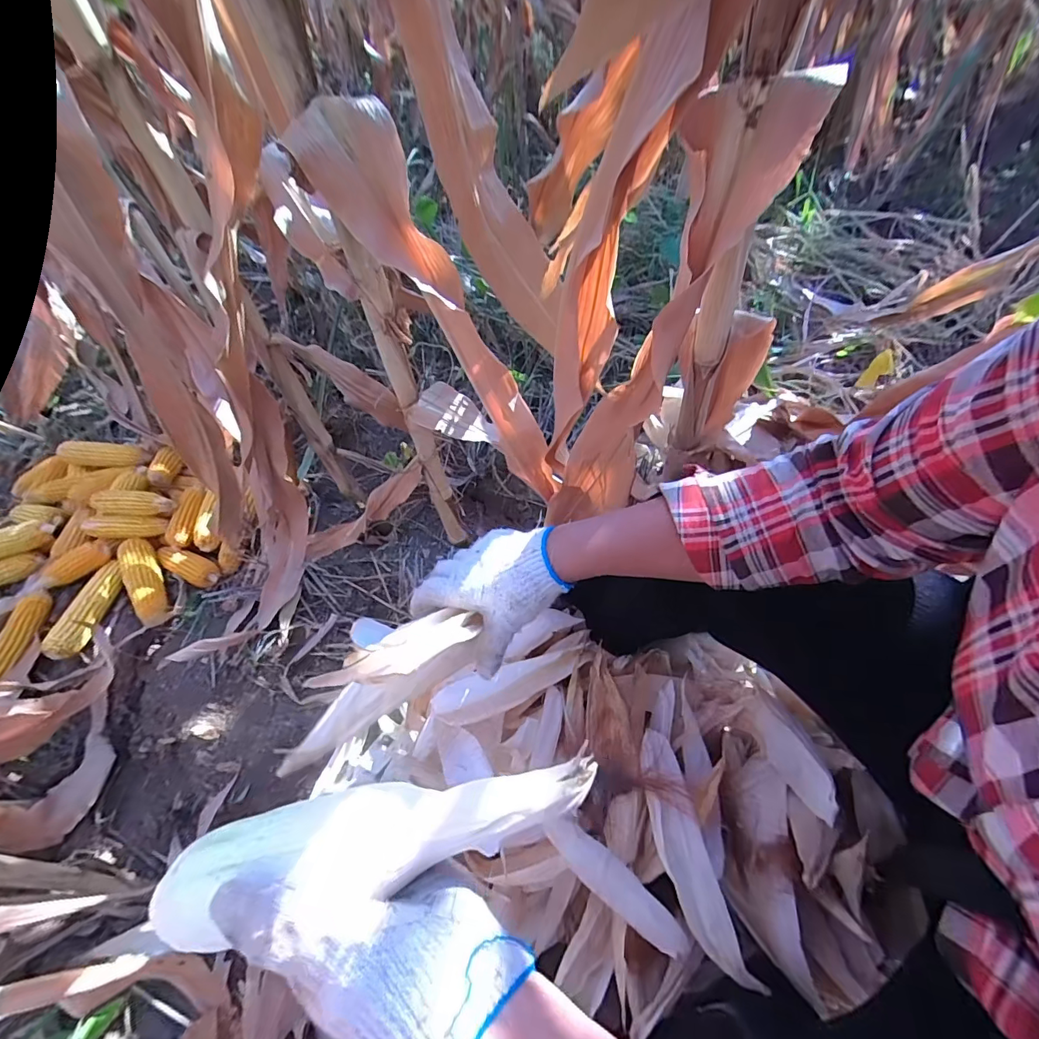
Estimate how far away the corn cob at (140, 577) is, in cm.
90.1
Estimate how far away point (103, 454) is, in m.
1.064
